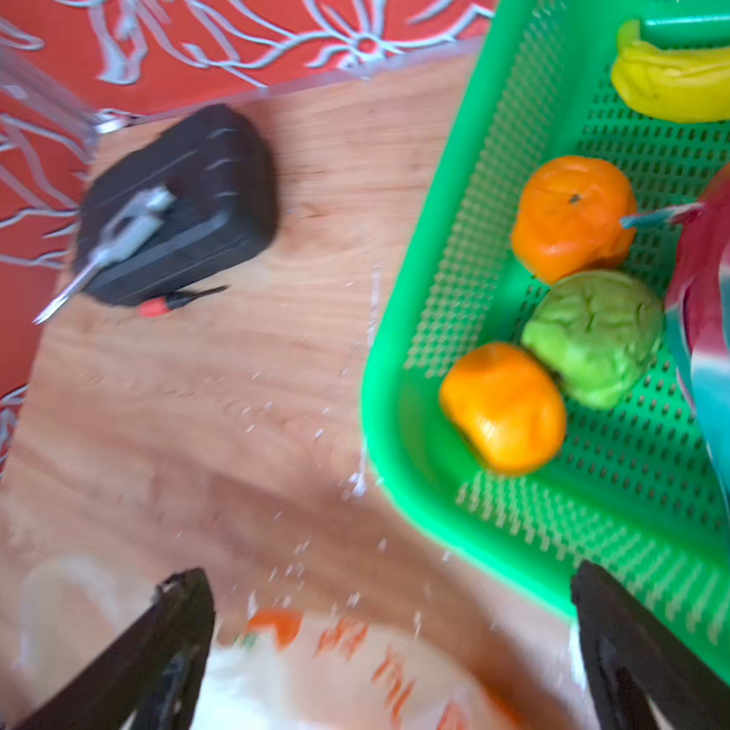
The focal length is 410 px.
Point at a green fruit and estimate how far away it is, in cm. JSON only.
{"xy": [592, 333], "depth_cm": 21.0}
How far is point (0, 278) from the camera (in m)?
0.583
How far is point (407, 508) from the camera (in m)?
0.207
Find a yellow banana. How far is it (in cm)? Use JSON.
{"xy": [710, 84], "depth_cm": 24.1}
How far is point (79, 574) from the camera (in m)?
0.457
